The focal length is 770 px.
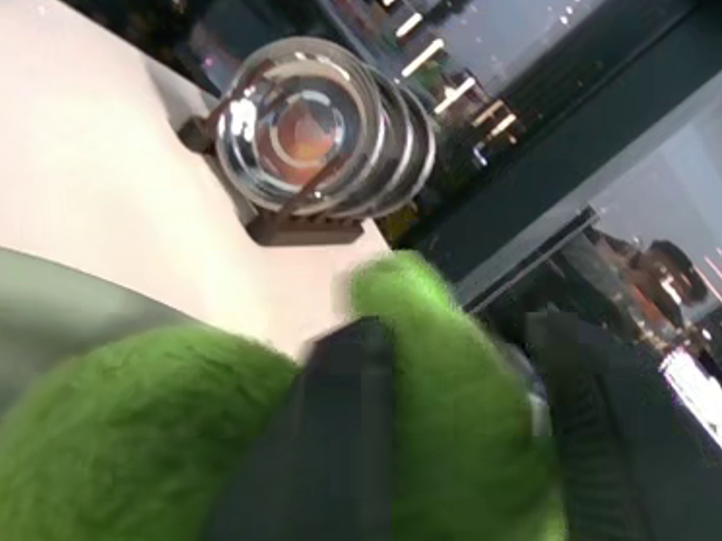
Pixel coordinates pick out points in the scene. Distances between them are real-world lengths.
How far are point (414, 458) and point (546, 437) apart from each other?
0.051 feet

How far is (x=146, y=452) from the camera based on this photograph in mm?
80

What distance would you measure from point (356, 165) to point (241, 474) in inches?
21.03

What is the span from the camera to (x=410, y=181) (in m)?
0.626

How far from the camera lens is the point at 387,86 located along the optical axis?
614mm

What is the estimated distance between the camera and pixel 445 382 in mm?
91

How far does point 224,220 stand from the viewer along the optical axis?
0.594 meters

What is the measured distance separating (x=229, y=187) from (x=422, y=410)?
1.905 feet

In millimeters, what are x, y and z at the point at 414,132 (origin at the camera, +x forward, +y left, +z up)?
(614, -43, 110)

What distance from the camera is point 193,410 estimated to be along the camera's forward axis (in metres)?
0.086

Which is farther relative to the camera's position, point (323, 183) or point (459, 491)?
point (323, 183)

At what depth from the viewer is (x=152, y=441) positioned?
81mm

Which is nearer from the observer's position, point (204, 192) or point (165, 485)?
point (165, 485)

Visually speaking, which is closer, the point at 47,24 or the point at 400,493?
the point at 400,493

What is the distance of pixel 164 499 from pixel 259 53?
58.6 centimetres

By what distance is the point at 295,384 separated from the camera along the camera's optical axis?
0.080 metres

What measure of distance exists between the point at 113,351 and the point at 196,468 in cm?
2.0

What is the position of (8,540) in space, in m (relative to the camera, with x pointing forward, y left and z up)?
(0.075, 0.034, -0.026)

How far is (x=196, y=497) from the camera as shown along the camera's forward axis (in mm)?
78

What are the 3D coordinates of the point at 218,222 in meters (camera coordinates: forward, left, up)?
(0.584, 0.106, 0.036)
